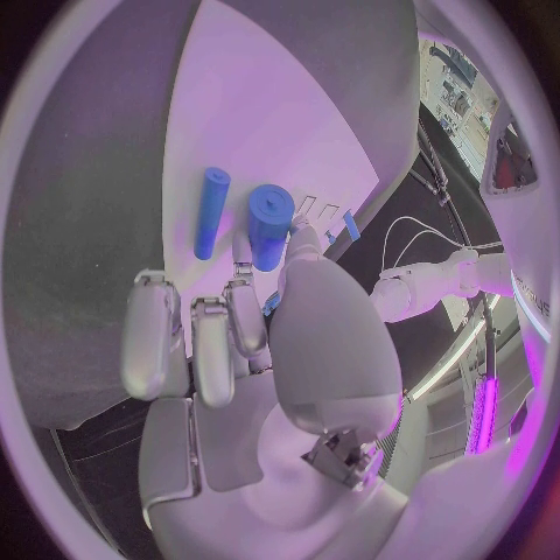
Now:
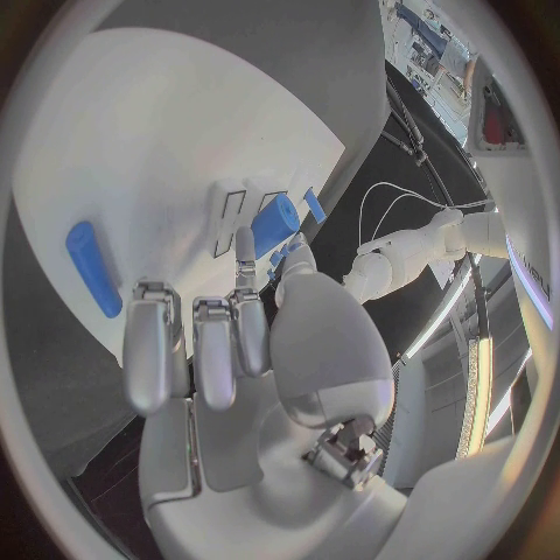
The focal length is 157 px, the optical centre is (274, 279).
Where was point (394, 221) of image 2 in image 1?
[415, 254]
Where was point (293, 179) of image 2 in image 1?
[336, 198]
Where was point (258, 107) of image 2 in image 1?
[334, 138]
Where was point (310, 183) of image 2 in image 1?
[349, 206]
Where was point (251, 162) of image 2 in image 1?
[319, 176]
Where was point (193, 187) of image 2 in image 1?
[284, 180]
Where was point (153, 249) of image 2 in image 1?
[244, 216]
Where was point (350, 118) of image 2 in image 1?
[387, 155]
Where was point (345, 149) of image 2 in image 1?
[379, 181]
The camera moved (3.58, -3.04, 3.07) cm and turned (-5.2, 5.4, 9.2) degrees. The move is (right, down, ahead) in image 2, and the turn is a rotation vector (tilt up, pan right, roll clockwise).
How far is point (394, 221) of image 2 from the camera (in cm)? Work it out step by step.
In image 1: (415, 254)
Lens distortion: too large to triangulate
Depth by eye ≈ 61.0 cm
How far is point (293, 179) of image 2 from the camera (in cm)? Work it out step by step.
In image 1: (336, 198)
Lens distortion: too large to triangulate
Depth by eye ≈ 17.6 cm
